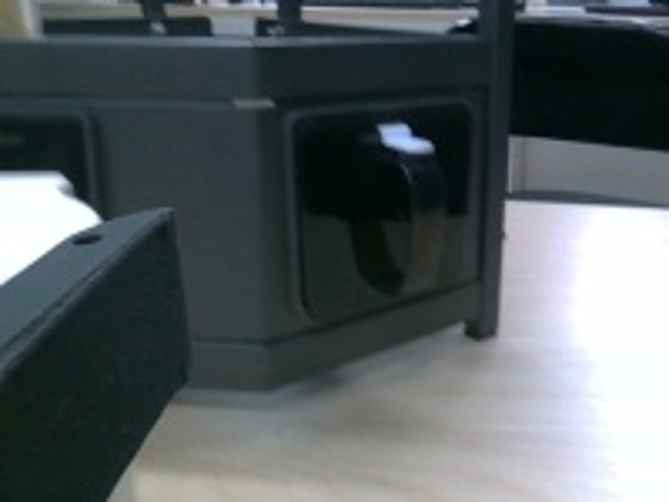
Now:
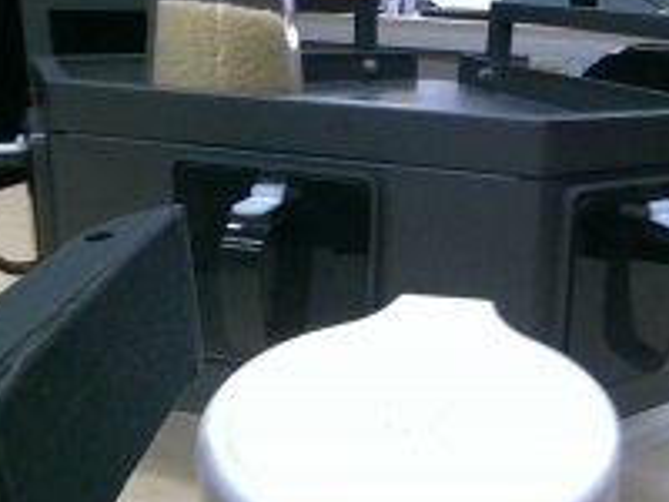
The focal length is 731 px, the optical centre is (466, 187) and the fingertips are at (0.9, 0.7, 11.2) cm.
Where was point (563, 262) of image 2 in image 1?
[288, 189]
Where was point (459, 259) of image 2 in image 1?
[180, 191]
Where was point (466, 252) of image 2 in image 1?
[186, 184]
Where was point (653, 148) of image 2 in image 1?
[383, 75]
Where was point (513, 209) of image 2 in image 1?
[229, 136]
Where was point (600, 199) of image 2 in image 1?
[323, 123]
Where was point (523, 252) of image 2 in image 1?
[244, 181]
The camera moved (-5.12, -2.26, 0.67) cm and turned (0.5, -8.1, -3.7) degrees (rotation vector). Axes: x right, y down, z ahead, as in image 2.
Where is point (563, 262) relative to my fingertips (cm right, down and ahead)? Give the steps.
Match in image 1: (288, 189)
Lens distortion: small
Corrected for the turn = (288, 189) rotated by (-0.5, 8.1, 3.7) degrees = (394, 187)
Shift in x = 394 - 563 = -169 px
Pixels from centre = 394 - 466 = -72 px
Depth = (focal length * move right - pixels from centre * move ahead) / shift = (731 * (-5.12) - (-72) * 0.67) / (-169) = (-3742.72 - (-48.24)) / (-169) = -3694.48 / (-169) = 21.9 cm
Right of the camera = (x - centre x) * depth / focal length = (563 - 466) * 21.9 / 731 = 2.9 cm
Down from the camera = (y - centre y) * depth / focal length = (262 - 187) * 21.9 / 731 = 2.2 cm
From the fingertips = (right, down, depth) - fingertips = (2.9, 2.2, 21.9) - (0.9, 0.7, 11.2) = (2.0, 1.5, 10.7) cm
Is that point where the fingertips would close? no
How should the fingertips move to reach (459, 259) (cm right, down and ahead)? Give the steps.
Match in image 1: (180, 191)
Lens distortion: small
Corrected for the turn = (180, 191) rotated by (-0.5, 8.1, 3.7) degrees = (294, 183)
Shift in x = 294 - 459 = -165 px
Pixels from centre = 294 - 466 = -172 px
Depth = (focal length * move right - pixels from centre * move ahead) / shift = (731 * (-5.12) - (-172) * 0.67) / (-165) = (-3742.72 - (-115.24)) / (-165) = -3627.48 / (-165) = 22.0 cm
Right of the camera = (x - centre x) * depth / focal length = (459 - 466) * 22.0 / 731 = -0.2 cm
Down from the camera = (y - centre y) * depth / focal length = (259 - 187) * 22.0 / 731 = 2.2 cm
From the fingertips = (right, down, depth) - fingertips = (-0.2, 2.2, 22.0) - (0.9, 0.7, 11.2) = (-1.1, 1.5, 10.8) cm
Is that point where the fingertips would close? no
